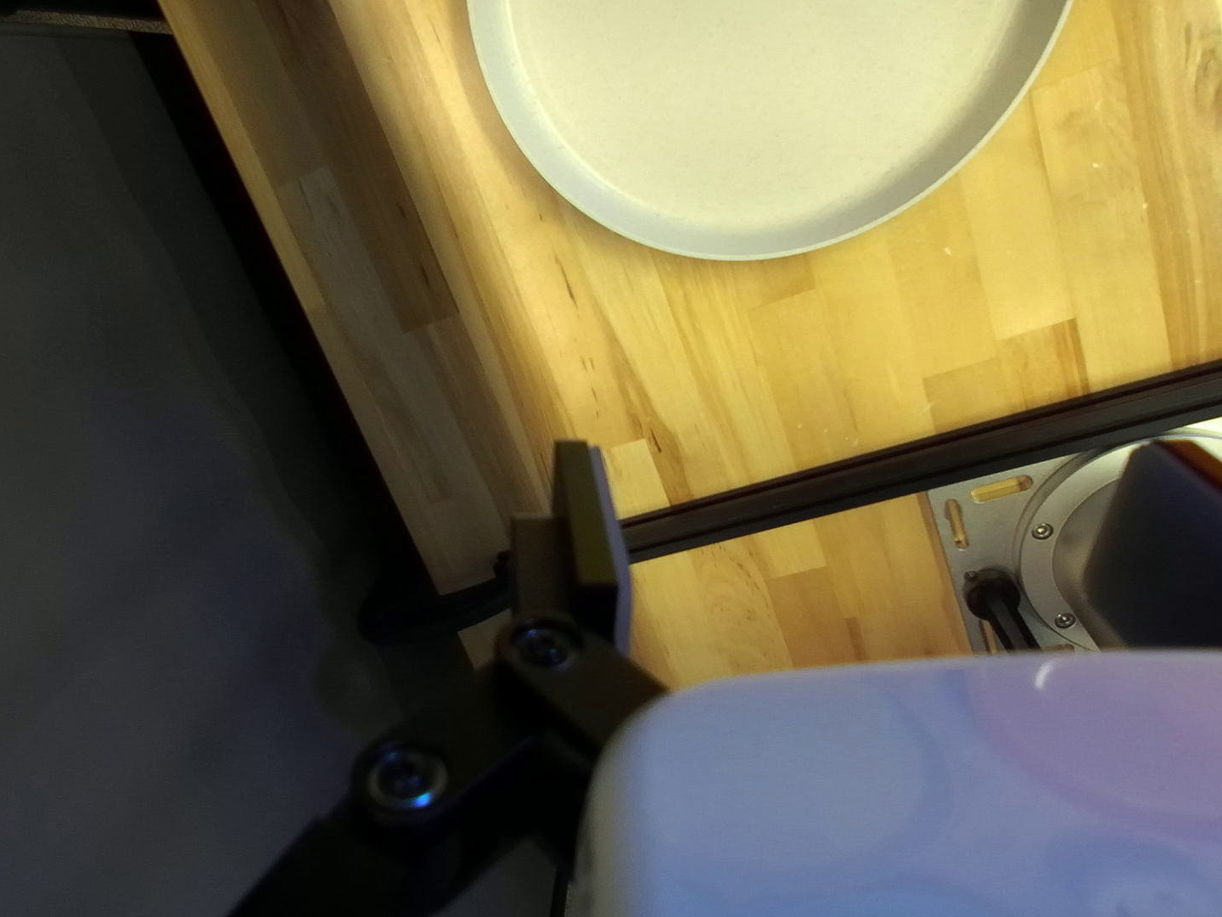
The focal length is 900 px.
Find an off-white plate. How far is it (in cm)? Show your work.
Pixel: (741, 126)
Edge pixels: (509, 129), (995, 129)
Apparent size = 995 − 509 = 486 px
Real size ≈ 21.5 cm
Depth = focal length × real size / apparent size = 900 × 21.5 / 486 = 39.8 cm
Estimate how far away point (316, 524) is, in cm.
65.5
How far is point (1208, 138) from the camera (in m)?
0.385
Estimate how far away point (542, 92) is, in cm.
42.8
